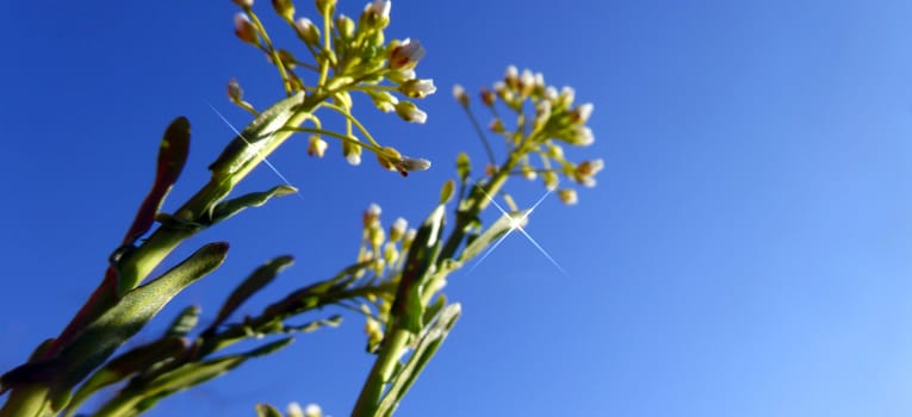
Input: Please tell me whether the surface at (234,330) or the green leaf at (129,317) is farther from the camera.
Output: the surface at (234,330)
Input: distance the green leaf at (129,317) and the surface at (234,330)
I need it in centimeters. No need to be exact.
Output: approx. 3 centimeters
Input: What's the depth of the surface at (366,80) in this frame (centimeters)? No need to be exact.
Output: approx. 12 centimeters
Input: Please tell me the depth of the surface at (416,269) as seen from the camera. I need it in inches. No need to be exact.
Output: approx. 5 inches
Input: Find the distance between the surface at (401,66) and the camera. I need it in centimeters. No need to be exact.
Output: approx. 11 centimeters
